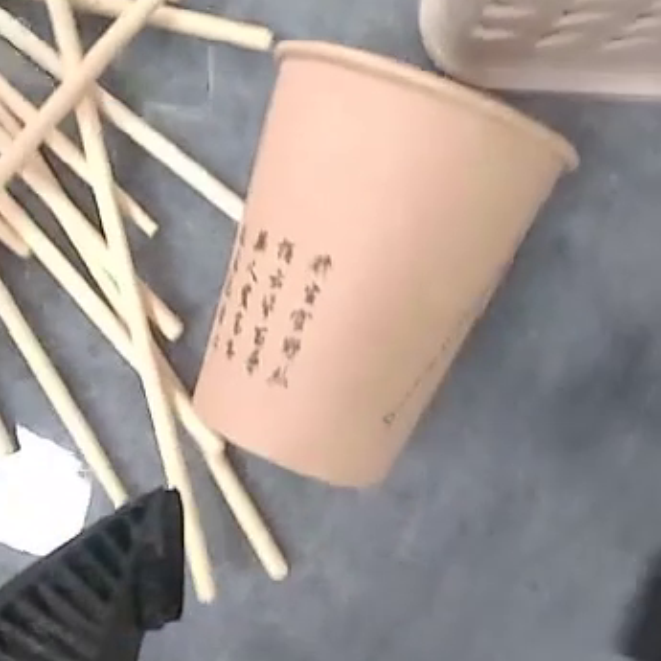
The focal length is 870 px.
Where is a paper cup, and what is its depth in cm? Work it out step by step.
Location: (401, 186)
Endpoints: (304, 474), (436, 78)
Size in the image = sqrt((436 - 304)^2 + (474 - 78)^2) = 417 px
True size ≈ 8.7 cm
Depth = focal length * true size / size in the image = 870 * 8.7 / 417 = 18.2 cm
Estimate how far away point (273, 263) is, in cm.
19.2
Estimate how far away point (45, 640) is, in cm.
9.7
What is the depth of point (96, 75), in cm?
24.1
